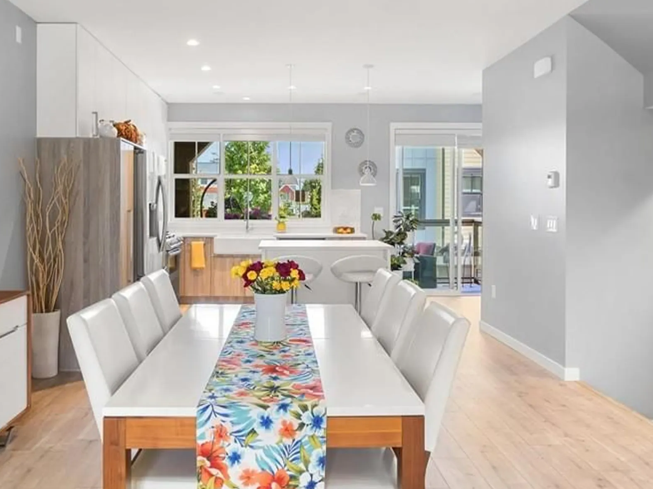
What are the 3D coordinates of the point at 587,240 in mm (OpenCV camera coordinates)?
(1919, -34, 5409)

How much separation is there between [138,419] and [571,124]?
4.38 m

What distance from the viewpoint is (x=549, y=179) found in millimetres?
5736

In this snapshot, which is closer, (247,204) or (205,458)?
(205,458)

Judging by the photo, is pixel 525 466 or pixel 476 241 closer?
pixel 525 466

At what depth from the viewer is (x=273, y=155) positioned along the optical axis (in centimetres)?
1037

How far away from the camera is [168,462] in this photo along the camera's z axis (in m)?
2.17

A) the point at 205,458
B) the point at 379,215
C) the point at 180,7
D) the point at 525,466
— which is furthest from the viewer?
the point at 379,215

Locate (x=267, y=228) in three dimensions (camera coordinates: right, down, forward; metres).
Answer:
(-0.87, -0.24, 10.25)

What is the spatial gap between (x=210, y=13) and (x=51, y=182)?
67.7 inches

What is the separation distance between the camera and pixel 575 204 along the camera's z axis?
17.7ft

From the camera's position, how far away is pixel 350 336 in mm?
2946

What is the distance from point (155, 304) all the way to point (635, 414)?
309cm

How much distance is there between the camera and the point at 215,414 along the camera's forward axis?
192 centimetres

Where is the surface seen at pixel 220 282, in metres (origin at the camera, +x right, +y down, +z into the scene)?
(-1.41, 0.48, 9.30)

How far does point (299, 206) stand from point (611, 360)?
5646 mm

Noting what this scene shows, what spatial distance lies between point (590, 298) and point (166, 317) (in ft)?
11.2

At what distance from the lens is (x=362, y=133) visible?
1037cm

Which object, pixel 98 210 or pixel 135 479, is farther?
pixel 98 210

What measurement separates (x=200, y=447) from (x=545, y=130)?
4.65 metres

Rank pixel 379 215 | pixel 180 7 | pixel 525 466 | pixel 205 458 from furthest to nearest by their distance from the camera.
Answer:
pixel 379 215 → pixel 180 7 → pixel 525 466 → pixel 205 458

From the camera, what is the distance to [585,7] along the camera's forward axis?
4960 millimetres

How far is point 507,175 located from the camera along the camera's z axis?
22.0 feet
